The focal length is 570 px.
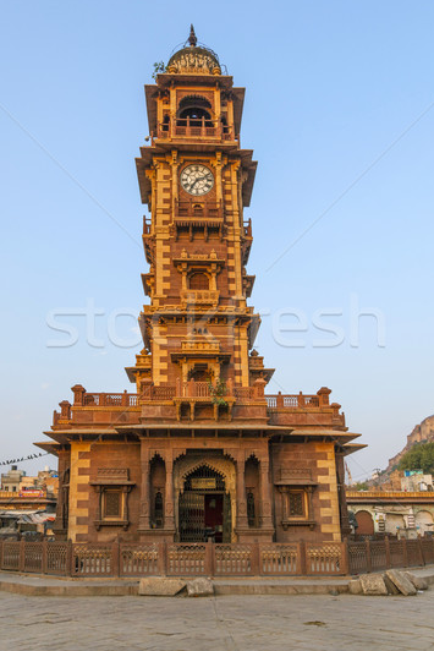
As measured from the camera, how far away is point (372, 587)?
13.9 m

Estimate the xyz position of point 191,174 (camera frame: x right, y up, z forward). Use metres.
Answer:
(-1.31, 7.70, 29.10)

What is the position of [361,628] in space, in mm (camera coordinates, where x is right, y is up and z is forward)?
(2440, -5116, 9722)

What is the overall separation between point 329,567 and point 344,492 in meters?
10.9

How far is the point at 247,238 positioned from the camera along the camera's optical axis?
95.1ft

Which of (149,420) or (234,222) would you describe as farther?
(234,222)

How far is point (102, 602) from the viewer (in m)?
13.2

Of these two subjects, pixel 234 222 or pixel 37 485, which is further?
pixel 37 485

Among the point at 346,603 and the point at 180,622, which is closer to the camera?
the point at 180,622

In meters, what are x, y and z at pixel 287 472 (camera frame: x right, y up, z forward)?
(2.84, -5.90, 22.97)

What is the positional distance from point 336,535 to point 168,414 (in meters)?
8.17

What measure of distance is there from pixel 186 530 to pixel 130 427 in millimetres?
5424

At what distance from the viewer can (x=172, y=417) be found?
878 inches

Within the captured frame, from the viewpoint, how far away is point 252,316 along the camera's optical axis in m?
26.3

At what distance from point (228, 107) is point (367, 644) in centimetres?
2733

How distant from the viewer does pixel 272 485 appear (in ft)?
74.8

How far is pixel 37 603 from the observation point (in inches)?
514

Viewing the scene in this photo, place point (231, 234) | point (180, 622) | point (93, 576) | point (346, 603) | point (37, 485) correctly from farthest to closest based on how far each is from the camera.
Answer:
1. point (37, 485)
2. point (231, 234)
3. point (93, 576)
4. point (346, 603)
5. point (180, 622)

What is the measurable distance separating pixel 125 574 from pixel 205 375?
11031mm

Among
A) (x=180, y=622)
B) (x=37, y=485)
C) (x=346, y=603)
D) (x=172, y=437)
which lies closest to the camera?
(x=180, y=622)

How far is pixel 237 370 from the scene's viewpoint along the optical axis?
84.5ft

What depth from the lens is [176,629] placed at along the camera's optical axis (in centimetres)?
963

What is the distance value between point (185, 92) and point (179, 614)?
86.4 ft
